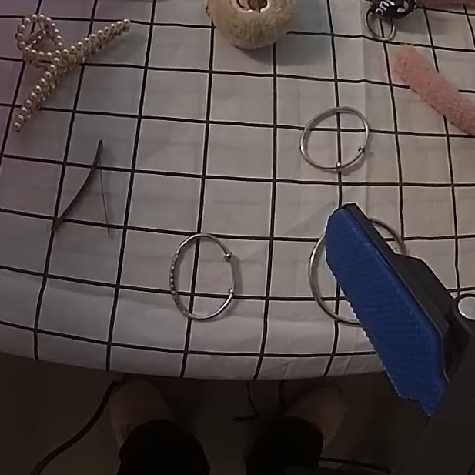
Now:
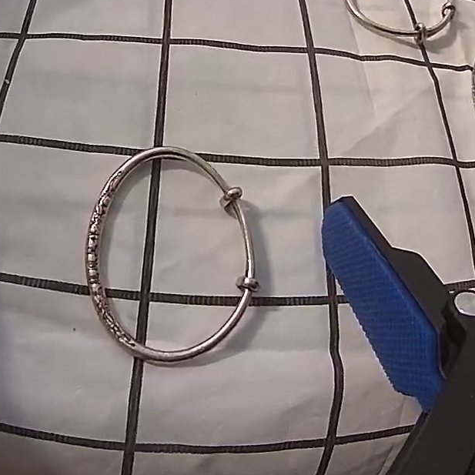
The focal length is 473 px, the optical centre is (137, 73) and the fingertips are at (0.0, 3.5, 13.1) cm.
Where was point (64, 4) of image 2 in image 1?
[151, 151]
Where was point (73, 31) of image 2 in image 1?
[158, 170]
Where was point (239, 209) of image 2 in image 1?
[231, 260]
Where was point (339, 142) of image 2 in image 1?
[280, 230]
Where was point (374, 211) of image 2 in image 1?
[290, 262]
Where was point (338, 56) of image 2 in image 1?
[288, 183]
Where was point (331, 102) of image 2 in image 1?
[279, 210]
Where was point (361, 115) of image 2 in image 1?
[293, 216]
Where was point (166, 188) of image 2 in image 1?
[201, 251]
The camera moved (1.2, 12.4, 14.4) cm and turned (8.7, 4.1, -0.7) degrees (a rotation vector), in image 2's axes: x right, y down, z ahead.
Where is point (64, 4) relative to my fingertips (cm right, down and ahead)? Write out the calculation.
Same point in image 1: (151, 151)
Lens distortion: small
Without the rotation = (151, 151) rotated by (-8.7, -4.1, 0.7) degrees = (116, 227)
Disparity in y = 227 - 4 = 223 px
Pixels from centre = 227 - 73 = 154 px
Depth = (focal length × move down - pixels from centre × move ahead) / disparity = (473 × 12.4 - 154 × 14.4) / 223 = (5865.2 - 2217.6) / 223 = 3647.6 / 223 = 16.4 cm
Right of the camera = (x - centre x) × depth / focal length = (64 - 137) × 16.4 / 473 = -2.5 cm
Down from the camera = (y - centre y) × depth / focal length = (4 - 73) × 16.4 / 473 = -2.4 cm
From the fingertips = (right, down, depth) - fingertips = (-2.5, -2.4, 16.4) - (0.0, 3.5, 13.1) = (-2.5, -5.9, 3.3) cm
Between the fingers? no
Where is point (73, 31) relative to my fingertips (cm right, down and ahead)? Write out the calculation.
Same point in image 1: (158, 170)
Lens distortion: small
Without the rotation = (158, 170) rotated by (-8.7, -4.1, 0.7) degrees = (123, 248)
Disparity in y = 248 - 31 = 217 px
Pixels from centre = 248 - 73 = 175 px
Depth = (focal length × move down - pixels from centre × move ahead) / disparity = (473 × 12.4 - 175 × 14.4) / 217 = (5865.2 - 2520) / 217 = 3345.2 / 217 = 15.4 cm
Right of the camera = (x - centre x) × depth / focal length = (73 - 137) × 15.4 / 473 = -2.1 cm
Down from the camera = (y - centre y) × depth / focal length = (31 - 73) × 15.4 / 473 = -1.4 cm
From the fingertips = (right, down, depth) - fingertips = (-2.1, -1.4, 15.4) - (0.0, 3.5, 13.1) = (-2.1, -4.9, 2.3) cm
Between the fingers? no
